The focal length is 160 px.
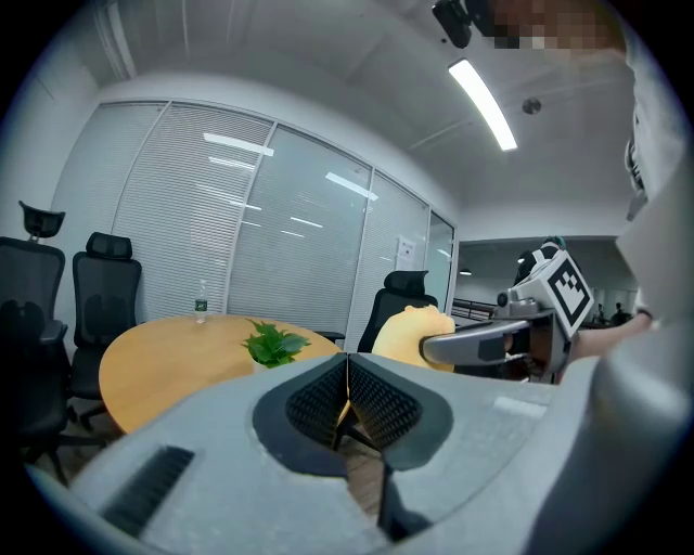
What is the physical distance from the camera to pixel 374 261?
174.7 centimetres

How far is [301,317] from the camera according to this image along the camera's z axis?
53.74 inches

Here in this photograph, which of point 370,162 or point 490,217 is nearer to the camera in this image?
point 370,162

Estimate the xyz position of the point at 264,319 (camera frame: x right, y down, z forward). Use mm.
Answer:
(-579, 314, 1037)

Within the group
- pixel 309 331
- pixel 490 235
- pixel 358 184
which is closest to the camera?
pixel 309 331

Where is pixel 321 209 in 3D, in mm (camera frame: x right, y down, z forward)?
(-242, -584, 1423)

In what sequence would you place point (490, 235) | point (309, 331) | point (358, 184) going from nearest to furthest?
point (309, 331) → point (358, 184) → point (490, 235)

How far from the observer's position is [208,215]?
96.1cm

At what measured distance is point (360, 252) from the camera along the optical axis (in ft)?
5.397

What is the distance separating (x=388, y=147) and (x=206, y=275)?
2526 millimetres

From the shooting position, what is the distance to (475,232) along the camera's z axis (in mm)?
2604

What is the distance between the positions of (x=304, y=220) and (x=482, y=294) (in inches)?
145.09

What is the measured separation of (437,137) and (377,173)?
1572 mm

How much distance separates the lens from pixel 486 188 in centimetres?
250.2

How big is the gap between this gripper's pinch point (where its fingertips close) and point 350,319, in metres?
1.556

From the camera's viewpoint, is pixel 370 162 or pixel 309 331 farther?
pixel 370 162

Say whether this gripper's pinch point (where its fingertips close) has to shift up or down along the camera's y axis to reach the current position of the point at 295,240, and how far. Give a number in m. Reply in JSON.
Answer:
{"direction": "up", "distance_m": 0.336}

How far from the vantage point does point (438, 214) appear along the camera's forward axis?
245.9 centimetres

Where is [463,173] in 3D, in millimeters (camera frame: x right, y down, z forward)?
(2333, -2025, 2606)

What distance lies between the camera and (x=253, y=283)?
1.159 meters

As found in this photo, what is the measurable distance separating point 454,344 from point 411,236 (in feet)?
7.059

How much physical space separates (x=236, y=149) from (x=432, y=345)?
172.1cm

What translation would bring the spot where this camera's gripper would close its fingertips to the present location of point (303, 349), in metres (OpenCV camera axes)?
(-0.225, 0.314, 0.626)

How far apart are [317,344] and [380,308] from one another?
0.550 meters

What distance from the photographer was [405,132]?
202.0 cm

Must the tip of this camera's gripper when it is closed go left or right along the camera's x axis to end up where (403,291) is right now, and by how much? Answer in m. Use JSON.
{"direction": "right", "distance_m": 0.358}

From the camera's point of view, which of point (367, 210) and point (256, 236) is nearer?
point (256, 236)
